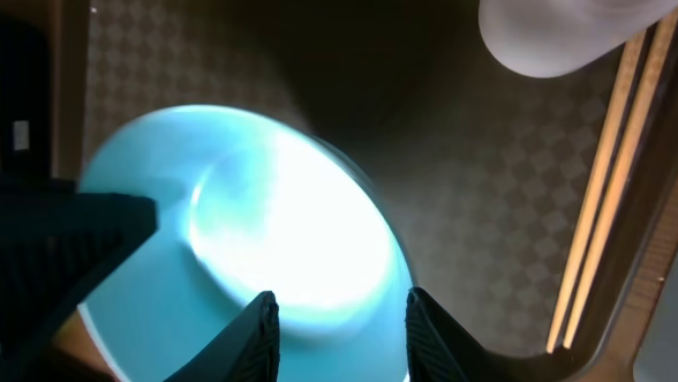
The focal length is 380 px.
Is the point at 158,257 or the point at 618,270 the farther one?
the point at 618,270

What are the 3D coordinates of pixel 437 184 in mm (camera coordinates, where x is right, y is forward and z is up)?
(64, 244, 5)

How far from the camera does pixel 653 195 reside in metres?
0.216

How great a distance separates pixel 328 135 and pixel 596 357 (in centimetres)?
21.9

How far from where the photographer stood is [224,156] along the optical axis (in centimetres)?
15.0

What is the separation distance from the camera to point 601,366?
0.247 metres

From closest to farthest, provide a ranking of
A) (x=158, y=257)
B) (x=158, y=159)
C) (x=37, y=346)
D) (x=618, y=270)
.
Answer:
(x=37, y=346), (x=158, y=159), (x=158, y=257), (x=618, y=270)

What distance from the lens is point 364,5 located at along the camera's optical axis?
0.232 metres

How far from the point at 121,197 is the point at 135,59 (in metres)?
0.187

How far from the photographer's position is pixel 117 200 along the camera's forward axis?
127mm

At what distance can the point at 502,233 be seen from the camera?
0.794 feet

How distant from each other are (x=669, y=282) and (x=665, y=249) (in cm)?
2.0

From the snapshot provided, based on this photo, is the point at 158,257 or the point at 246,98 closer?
the point at 158,257

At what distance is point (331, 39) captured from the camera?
240 millimetres

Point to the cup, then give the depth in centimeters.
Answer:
[569, 24], 15.2 centimeters

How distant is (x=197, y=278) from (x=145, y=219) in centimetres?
4.0

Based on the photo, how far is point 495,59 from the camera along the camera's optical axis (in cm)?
22.3

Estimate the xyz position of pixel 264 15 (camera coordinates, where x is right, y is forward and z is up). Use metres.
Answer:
(-0.050, 0.246, 0.117)
